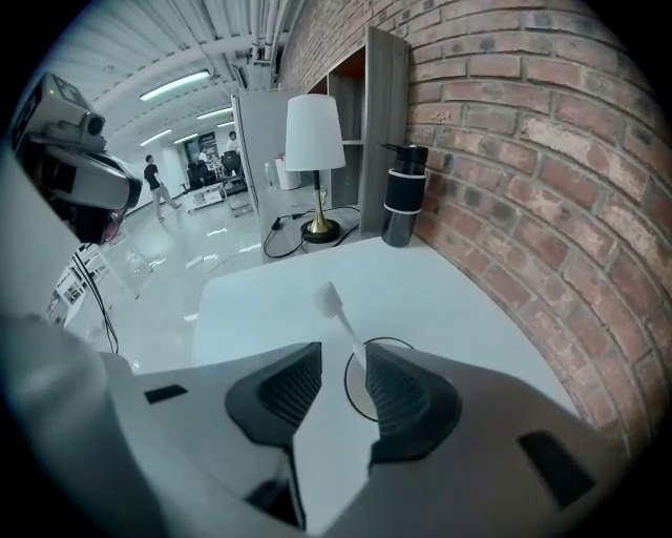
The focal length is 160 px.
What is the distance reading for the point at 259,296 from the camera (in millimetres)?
301

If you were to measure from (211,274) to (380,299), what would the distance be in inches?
76.91

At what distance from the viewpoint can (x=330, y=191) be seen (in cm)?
63.7

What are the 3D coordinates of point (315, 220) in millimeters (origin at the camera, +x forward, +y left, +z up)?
(482, 78, 149)

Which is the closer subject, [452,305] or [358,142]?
[452,305]

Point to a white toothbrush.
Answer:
(338,315)

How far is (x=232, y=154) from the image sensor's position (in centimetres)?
280.1

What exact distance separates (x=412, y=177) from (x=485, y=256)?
239 millimetres

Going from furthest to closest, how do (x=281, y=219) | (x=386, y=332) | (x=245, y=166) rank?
1. (x=245, y=166)
2. (x=281, y=219)
3. (x=386, y=332)

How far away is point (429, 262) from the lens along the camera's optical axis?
0.38 metres

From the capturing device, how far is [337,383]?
0.19 metres

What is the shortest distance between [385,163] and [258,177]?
1303mm

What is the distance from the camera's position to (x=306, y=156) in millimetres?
314

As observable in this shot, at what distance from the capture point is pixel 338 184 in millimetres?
625

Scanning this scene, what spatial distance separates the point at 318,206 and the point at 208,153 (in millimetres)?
4578

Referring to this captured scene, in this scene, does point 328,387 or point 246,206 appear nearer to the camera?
point 328,387

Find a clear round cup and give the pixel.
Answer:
[358,397]

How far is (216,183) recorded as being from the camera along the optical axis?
2875mm

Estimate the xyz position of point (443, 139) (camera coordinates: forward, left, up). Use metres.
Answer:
(0.274, -0.242, 0.303)
